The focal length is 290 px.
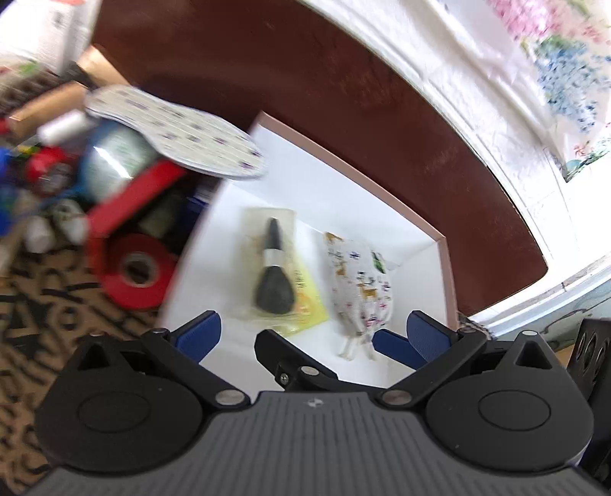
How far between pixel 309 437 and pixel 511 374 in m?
0.058

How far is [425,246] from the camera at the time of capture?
32.5 centimetres

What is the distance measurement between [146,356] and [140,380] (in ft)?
0.064

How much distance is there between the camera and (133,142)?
175mm

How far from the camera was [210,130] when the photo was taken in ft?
0.630

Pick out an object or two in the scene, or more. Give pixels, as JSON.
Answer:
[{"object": "patterned insole", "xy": [180, 132]}, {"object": "patterned cloth pouch", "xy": [361, 294]}, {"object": "red tape roll", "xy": [136, 273]}, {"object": "dark red headboard", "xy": [344, 88]}, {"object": "black-patterned tan cloth", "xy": [46, 313]}]

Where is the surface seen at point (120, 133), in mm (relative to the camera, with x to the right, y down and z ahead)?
(-148, -95, 169)

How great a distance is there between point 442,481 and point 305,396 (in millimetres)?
38

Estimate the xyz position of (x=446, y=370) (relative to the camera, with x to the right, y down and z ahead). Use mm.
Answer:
(38, 33, 69)

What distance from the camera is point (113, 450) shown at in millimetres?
37

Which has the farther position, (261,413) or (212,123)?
(212,123)

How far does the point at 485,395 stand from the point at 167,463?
0.073 meters

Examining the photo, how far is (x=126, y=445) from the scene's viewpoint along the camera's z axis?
4.0 cm

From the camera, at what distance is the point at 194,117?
0.196m

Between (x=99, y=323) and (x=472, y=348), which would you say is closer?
(x=472, y=348)

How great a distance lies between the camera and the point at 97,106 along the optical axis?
146mm

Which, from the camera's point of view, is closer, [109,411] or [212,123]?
[109,411]

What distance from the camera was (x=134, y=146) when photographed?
17.6cm
